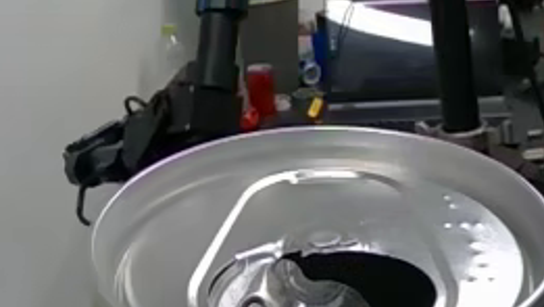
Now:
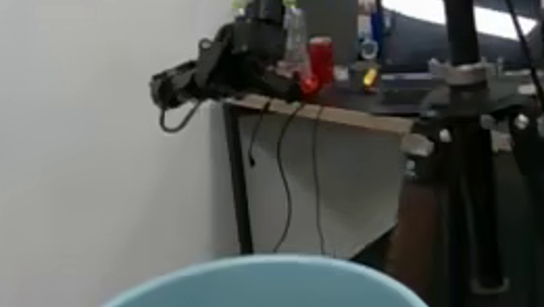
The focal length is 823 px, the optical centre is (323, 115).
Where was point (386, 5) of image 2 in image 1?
[331, 24]
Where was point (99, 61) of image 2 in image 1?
[6, 100]
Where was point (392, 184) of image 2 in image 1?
hidden
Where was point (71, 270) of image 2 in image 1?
out of view
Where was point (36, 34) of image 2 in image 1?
out of view
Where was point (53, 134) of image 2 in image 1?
out of view
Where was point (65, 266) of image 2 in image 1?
out of view
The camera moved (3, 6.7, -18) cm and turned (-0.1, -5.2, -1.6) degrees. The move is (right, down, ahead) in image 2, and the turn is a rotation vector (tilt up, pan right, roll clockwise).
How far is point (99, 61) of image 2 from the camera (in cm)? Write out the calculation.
Match in image 1: (6, 100)
Lens distortion: small
Corrected for the turn = (6, 100) rotated by (0.1, 5.2, 1.6) degrees = (90, 91)
Shift in y = 91 - 61 = 30 px
Pixels from centre = 91 - 115 = -24 px
Depth = (focal length * move down - pixels from centre * move ahead) / shift = (823 * 6.7 - (-24) * (-18)) / 30 = (5514.1 - 432) / 30 = 5082.1 / 30 = 169.4 cm
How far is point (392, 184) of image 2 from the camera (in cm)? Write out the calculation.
Match in image 1: hidden, so can't triangulate
Depth by eye ~ 261.3 cm
